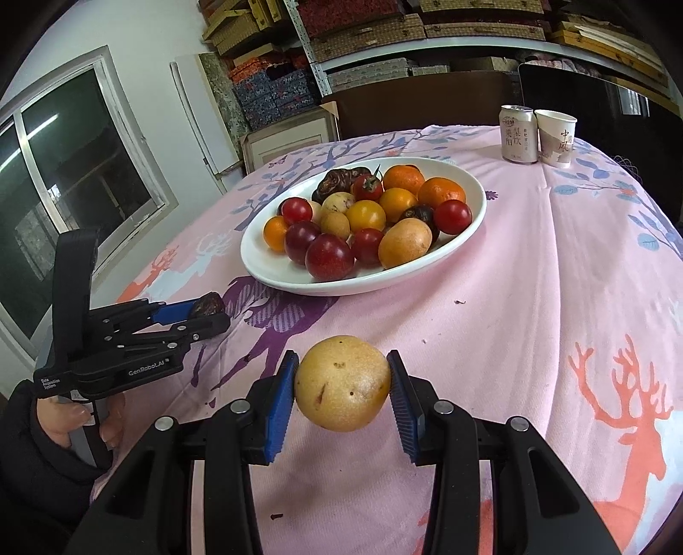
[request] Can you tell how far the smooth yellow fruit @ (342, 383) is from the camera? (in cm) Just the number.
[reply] 9.5
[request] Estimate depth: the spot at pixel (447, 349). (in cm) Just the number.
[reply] 15.2
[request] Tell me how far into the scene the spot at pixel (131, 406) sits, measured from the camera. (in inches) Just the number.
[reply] 7.4
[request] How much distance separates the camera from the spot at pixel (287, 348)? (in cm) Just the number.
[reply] 19.4
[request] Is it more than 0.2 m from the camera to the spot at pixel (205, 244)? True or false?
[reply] True.
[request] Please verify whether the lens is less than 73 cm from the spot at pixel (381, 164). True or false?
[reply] True.
